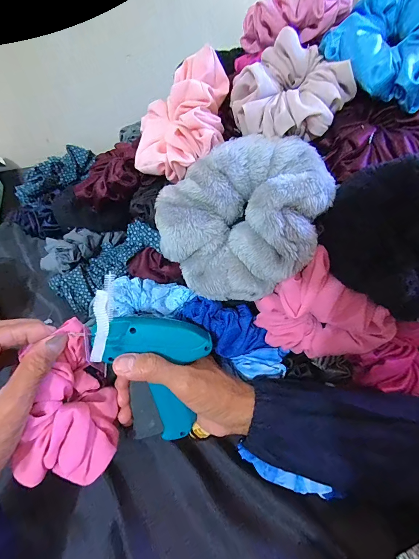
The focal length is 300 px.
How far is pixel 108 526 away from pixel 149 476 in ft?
0.163

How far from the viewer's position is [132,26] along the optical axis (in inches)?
22.13

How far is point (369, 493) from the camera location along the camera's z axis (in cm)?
27.4

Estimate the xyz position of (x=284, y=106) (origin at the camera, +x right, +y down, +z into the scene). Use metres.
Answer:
(0.063, -0.144, 0.248)

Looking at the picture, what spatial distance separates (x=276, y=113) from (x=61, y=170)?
0.341 metres

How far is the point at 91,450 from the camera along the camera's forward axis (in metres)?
0.237

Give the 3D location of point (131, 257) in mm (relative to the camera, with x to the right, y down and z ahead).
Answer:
(-95, -27, 360)

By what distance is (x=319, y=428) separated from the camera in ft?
0.858

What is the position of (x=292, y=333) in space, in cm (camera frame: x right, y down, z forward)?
(7.6, 4.9, 27.2)

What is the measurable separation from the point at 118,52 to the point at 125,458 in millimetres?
688

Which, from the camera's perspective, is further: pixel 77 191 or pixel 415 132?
pixel 77 191

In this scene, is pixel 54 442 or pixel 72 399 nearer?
pixel 54 442

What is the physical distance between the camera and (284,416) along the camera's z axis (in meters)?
0.260

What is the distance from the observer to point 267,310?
0.841 ft

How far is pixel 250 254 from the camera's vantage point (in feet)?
0.768

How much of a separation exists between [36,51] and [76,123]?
0.124m

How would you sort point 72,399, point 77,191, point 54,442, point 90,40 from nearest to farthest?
point 54,442
point 72,399
point 77,191
point 90,40

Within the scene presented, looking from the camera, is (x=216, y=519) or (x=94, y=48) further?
(x=94, y=48)

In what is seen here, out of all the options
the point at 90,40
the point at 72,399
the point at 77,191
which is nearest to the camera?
the point at 72,399

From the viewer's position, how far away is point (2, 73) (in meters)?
0.542

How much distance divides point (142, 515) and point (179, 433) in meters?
0.077

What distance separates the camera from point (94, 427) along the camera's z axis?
24.4 centimetres

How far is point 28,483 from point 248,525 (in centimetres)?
19.2
